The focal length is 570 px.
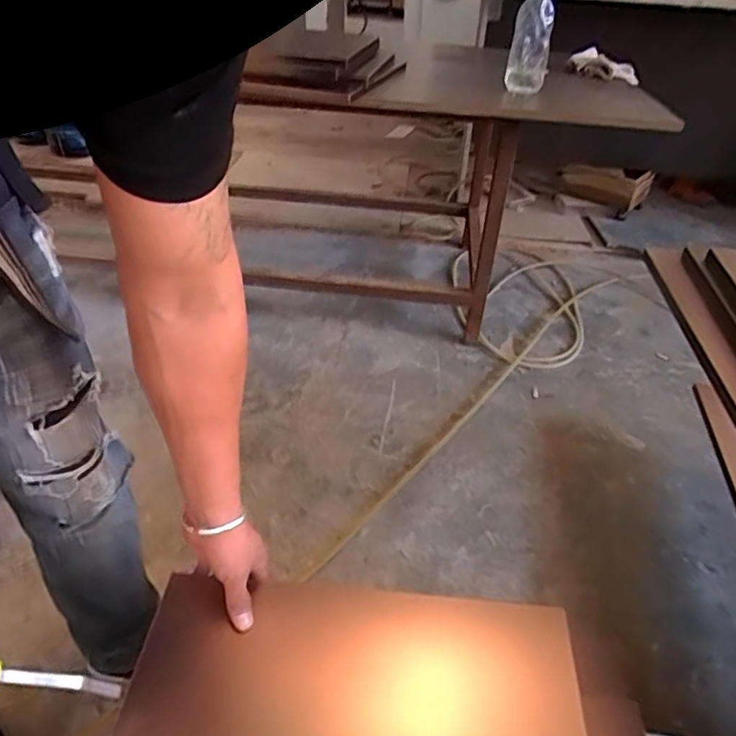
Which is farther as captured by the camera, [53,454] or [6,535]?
[6,535]

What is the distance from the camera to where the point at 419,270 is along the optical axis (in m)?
1.996

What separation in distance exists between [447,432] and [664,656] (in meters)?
0.581

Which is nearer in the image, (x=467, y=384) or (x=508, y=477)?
(x=508, y=477)

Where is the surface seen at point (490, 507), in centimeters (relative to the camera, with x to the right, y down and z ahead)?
(25.4, 28.8, 116.4)

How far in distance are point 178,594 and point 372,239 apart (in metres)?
1.485

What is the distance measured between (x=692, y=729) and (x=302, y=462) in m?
0.807

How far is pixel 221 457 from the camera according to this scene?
534mm

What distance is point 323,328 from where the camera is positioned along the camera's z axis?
1.600 m

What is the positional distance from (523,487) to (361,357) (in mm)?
554

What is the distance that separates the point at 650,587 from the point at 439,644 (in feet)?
1.682

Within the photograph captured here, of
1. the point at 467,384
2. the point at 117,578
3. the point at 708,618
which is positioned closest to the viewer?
the point at 117,578

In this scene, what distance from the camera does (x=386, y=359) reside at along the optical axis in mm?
1515

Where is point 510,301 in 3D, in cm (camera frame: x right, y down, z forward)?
(44.5, -20.6, 175.0)

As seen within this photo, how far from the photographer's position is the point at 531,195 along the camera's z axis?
7.314 ft

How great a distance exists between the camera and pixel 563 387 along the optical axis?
144.8cm

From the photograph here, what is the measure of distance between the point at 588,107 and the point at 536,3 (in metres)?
0.307

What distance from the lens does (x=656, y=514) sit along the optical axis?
46.42 inches

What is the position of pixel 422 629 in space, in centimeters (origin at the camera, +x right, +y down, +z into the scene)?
(7.8, 37.5, 81.3)

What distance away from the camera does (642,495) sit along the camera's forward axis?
3.978 ft

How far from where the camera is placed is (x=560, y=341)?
62.89 inches

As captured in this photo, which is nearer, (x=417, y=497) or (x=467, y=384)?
(x=417, y=497)

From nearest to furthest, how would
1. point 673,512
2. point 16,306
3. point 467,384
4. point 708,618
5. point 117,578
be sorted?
point 16,306, point 117,578, point 708,618, point 673,512, point 467,384
